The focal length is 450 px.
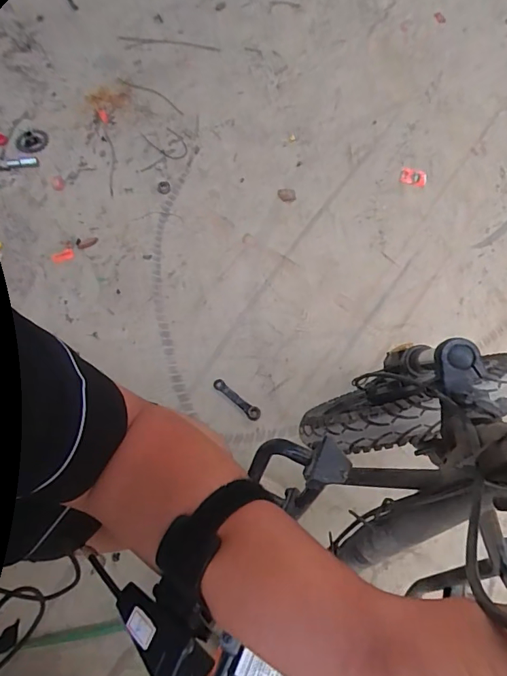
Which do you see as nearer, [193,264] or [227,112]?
[193,264]

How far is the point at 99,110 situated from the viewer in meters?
1.17

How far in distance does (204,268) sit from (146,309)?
165 millimetres

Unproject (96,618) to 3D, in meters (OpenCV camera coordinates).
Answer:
(-0.287, 0.513, 0.816)

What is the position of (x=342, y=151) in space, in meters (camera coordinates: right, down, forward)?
(0.242, -0.504, 1.205)

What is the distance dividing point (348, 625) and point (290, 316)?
84.8 centimetres

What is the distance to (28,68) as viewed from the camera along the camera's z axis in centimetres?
120.4

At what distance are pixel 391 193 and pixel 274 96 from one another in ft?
1.40

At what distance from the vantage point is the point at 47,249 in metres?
1.05

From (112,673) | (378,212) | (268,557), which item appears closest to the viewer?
(268,557)

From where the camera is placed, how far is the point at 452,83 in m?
1.32

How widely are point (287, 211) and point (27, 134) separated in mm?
687

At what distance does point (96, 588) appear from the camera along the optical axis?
839 millimetres

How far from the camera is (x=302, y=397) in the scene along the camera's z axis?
3.175ft

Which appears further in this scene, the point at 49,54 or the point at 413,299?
the point at 49,54

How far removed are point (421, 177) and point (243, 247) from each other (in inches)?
20.43

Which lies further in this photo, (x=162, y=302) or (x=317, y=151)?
(x=317, y=151)

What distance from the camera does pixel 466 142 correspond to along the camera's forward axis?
4.044 feet

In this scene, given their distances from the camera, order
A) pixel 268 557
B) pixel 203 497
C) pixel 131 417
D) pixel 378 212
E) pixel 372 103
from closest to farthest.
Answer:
pixel 268 557, pixel 203 497, pixel 131 417, pixel 378 212, pixel 372 103

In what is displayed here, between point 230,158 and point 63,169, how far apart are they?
0.42 metres

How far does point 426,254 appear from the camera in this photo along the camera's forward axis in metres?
1.11

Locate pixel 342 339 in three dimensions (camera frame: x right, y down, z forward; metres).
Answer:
(0.203, 0.004, 1.022)

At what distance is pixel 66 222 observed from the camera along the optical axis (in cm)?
107.2
